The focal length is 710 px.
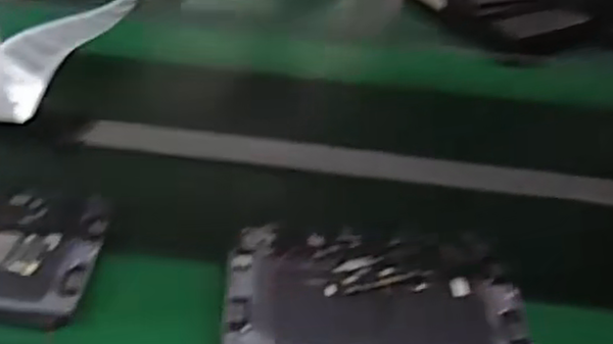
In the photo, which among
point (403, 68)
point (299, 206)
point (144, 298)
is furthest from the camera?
point (403, 68)

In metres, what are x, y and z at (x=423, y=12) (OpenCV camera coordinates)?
(0.186, -0.253, 1.151)

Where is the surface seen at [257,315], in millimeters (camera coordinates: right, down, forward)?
(-40, 118, 577)

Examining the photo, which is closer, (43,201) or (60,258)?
(60,258)

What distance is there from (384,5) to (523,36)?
0.781ft

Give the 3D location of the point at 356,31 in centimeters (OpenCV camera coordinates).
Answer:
(8.3, -23.6, 120.8)

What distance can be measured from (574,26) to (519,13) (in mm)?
83

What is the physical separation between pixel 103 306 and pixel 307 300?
16.9 cm

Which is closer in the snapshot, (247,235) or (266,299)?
(266,299)

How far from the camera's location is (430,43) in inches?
45.22

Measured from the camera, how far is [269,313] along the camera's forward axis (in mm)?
581

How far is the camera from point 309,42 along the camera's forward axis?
1.24m

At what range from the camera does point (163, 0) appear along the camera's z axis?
1210 millimetres

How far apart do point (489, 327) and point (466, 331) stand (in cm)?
2.1

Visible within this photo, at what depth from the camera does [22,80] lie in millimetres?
387

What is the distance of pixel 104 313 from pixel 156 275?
0.06m

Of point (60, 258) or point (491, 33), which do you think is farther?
point (491, 33)

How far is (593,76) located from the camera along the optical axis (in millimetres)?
1031

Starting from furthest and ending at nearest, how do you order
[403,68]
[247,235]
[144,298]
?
[403,68], [247,235], [144,298]

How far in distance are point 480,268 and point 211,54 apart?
741 millimetres

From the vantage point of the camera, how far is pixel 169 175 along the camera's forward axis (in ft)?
2.94

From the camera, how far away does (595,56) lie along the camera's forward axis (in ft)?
3.47

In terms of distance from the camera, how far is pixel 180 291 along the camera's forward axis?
59.3 cm
